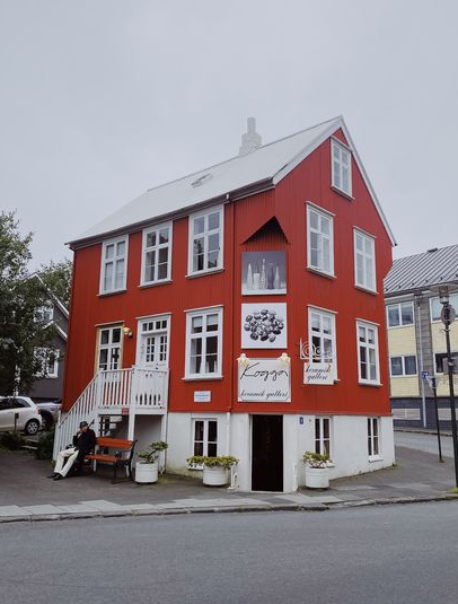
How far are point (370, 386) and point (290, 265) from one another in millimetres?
5870

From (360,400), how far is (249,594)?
15.4m

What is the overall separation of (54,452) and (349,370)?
409 inches

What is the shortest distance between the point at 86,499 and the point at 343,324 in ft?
34.1

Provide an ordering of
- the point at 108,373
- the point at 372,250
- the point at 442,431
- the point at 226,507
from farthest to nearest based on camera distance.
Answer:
the point at 442,431, the point at 372,250, the point at 108,373, the point at 226,507

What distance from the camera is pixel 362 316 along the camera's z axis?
72.1 ft

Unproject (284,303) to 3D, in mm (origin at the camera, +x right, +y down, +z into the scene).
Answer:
(1673, 32, 18400)

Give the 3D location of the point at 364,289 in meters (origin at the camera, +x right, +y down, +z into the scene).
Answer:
(4.90, -0.45, 22.13)

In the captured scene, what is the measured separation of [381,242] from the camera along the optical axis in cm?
2415

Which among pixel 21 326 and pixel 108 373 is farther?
pixel 21 326

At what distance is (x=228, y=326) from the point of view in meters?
18.8

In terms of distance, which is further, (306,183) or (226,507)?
(306,183)

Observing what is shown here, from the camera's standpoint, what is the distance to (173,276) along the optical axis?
2100 centimetres

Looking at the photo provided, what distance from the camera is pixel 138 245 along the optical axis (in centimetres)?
2275

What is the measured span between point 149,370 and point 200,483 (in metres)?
3.88

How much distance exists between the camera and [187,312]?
2011 cm

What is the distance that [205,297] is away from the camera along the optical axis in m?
19.7

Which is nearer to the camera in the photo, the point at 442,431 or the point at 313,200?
the point at 313,200

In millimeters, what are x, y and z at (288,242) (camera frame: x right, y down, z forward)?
(1817, -1836, 18820)

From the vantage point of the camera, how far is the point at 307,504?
14.3 metres

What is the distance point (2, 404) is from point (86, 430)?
10916 millimetres

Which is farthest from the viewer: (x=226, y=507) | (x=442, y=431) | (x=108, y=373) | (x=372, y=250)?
(x=442, y=431)

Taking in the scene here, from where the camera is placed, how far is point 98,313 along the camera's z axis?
23.5 m
